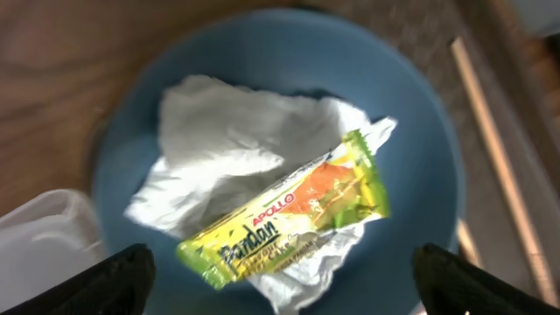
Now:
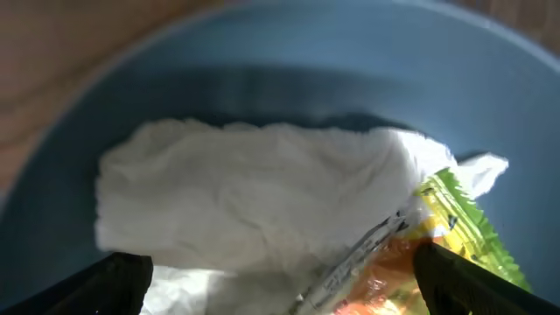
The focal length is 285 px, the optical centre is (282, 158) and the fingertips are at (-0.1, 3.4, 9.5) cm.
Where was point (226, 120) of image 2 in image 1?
[236, 82]
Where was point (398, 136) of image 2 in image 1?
[337, 104]
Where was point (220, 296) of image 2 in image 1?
[220, 188]
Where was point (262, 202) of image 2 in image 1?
[253, 132]
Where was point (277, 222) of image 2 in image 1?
[259, 147]
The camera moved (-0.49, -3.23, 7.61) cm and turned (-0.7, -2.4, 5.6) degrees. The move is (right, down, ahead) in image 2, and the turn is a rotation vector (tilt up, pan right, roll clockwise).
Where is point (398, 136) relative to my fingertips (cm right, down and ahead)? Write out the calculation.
In image 1: (337, 104)
Lens distortion: small
With the camera's turn undone = (337, 104) rotated by (0.7, 2.4, -5.6) degrees = (344, 94)
Shift in x = 344 - 398 = -54 px
Pixels from centre = 344 - 282 = 62 px
Depth = (focal length * move right - pixels from centre * move ahead) / shift = (285 * (-0.49) - 62 * 7.61) / (-54) = (-139.65 - 471.82) / (-54) = -611.47 / (-54) = 11.3 cm
Right of the camera = (x - centre x) * depth / focal length = (398 - 282) * 11.3 / 285 = 4.6 cm
Down from the camera = (y - centre y) * depth / focal length = (136 - 158) * 11.3 / 285 = -0.9 cm
Offset = (right, down, depth) - fingertips = (4.6, -0.9, 11.3) - (-0.1, 3.4, 9.5) = (4.7, -4.3, 1.8) cm
Between the fingers? no
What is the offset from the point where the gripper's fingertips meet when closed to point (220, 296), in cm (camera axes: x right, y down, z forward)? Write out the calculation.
In image 1: (220, 188)
Lens distortion: small
With the camera's turn undone = (220, 188) rotated by (0.7, 2.4, -5.6) degrees = (235, 190)
Shift in y = 190 - 296 = -106 px
Pixels from centre = 190 - 158 = 32 px
Depth = (focal length * move down - pixels from centre * move ahead) / shift = (285 * (-3.23) - 32 * 7.61) / (-106) = (-920.55 - 243.52) / (-106) = -1164.07 / (-106) = 11.0 cm
Right of the camera = (x - centre x) * depth / focal length = (220 - 282) * 11.0 / 285 = -2.4 cm
Down from the camera = (y - centre y) * depth / focal length = (296 - 158) * 11.0 / 285 = 5.3 cm
Offset = (right, down, depth) - fingertips = (-2.4, 5.3, 11.0) - (-0.1, 3.4, 9.5) = (-2.3, 1.9, 1.5) cm
Between the fingers? no
